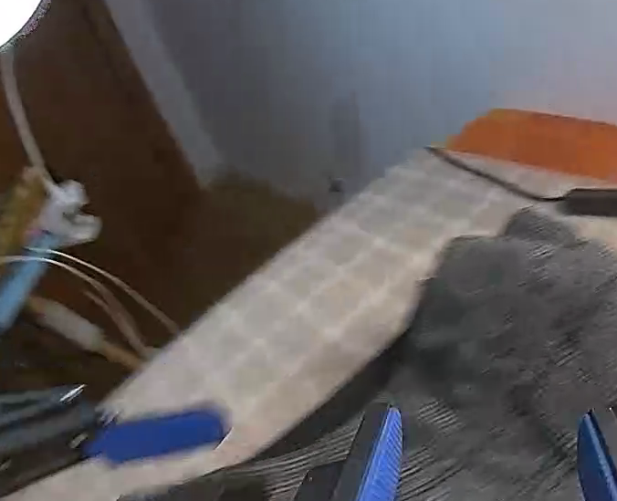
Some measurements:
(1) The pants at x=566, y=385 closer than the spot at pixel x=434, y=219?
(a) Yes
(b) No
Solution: a
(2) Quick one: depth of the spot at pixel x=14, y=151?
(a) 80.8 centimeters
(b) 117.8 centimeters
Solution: b
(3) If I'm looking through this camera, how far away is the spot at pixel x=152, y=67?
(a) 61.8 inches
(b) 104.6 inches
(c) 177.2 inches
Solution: a
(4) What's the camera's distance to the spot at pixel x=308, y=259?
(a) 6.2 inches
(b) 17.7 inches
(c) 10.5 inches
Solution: b
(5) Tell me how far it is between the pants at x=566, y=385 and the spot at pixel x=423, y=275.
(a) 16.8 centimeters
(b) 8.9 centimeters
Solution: a
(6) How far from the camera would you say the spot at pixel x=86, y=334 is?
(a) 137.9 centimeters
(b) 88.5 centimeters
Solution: b
